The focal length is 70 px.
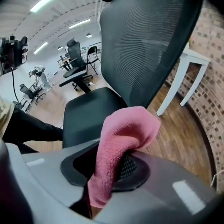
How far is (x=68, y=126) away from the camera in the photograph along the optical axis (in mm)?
368

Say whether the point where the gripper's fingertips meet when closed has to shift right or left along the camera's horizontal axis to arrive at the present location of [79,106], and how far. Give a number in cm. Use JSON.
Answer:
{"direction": "left", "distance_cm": 21.8}

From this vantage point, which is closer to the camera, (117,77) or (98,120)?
(117,77)

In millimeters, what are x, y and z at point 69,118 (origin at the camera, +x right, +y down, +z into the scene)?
(-290, 49, 398)

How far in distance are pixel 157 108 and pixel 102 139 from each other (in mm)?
979

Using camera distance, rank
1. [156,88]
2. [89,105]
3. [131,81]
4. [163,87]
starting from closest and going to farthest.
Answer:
1. [156,88]
2. [131,81]
3. [89,105]
4. [163,87]

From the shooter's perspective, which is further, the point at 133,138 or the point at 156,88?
the point at 156,88

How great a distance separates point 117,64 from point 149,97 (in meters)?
0.175

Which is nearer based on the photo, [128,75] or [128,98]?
[128,75]

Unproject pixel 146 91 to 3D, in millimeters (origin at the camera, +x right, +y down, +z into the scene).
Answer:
(82, -47, 143)

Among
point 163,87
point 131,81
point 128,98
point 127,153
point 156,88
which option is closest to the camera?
point 127,153

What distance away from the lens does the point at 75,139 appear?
0.317 meters

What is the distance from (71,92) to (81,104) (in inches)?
53.28

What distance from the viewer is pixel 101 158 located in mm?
71

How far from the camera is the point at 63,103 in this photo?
1.301 meters

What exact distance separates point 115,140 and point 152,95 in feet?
0.405

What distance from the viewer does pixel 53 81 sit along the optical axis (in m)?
2.841

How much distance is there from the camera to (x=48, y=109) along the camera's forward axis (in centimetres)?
133.5

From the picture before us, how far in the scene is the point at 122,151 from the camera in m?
0.072

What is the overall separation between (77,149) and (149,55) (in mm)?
201

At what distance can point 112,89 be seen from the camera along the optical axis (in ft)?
3.948

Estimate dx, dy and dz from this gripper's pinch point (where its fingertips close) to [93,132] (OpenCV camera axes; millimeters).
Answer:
(-80, 60, 221)

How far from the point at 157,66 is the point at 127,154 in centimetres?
15.5

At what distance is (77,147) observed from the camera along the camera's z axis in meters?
0.067

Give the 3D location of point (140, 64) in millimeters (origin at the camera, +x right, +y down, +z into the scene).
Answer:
(71, -111, 131)

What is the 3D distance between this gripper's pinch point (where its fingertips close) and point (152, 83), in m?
0.148

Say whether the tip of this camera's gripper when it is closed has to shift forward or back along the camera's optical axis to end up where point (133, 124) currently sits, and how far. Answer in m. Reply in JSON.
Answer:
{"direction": "back", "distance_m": 0.028}
